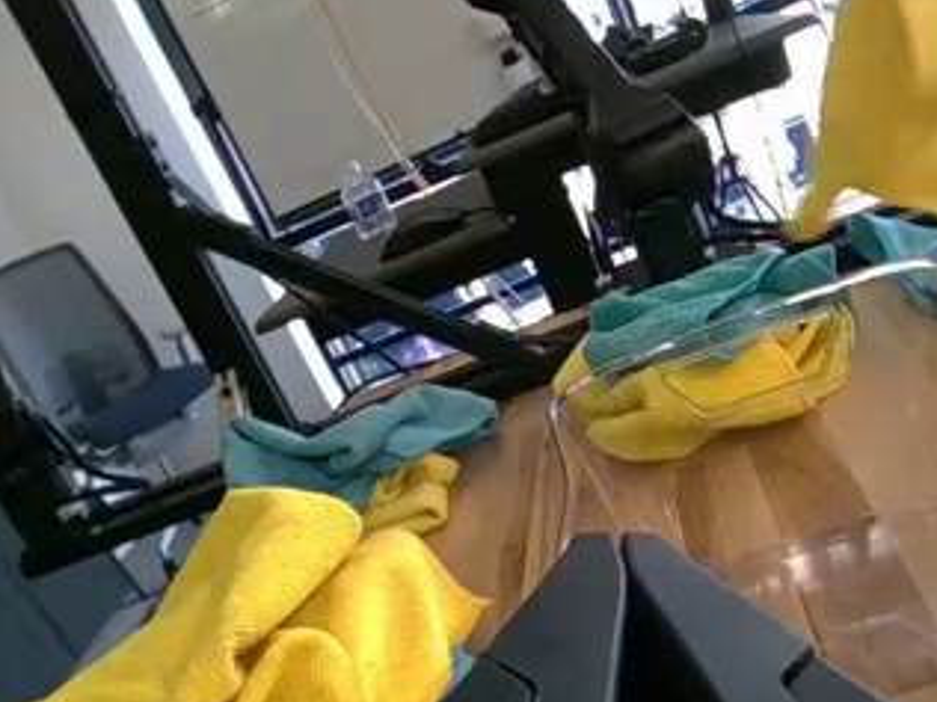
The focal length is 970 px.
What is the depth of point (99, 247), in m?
2.97
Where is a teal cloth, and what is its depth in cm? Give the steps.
Position in the image: (437, 419)
Endpoints: (227, 475), (493, 430)
Apparent size = √((493 - 227)² + (475 - 430)²) = 270 px
Real size ≈ 19.0 cm
Depth = focal length · real size / apparent size = 970 · 19.0 / 270 = 68.3 cm
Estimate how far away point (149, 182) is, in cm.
74.3
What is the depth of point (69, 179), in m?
2.91
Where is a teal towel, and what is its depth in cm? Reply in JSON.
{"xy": [647, 318], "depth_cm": 58.4}
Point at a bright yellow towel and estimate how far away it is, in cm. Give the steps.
Position in the image: (653, 413)
Endpoints: (573, 409), (846, 374)
Apparent size = √((846 - 573)² + (409 - 374)²) = 275 px
Real size ≈ 16.6 cm
Depth = focal length · real size / apparent size = 970 · 16.6 / 275 = 58.6 cm
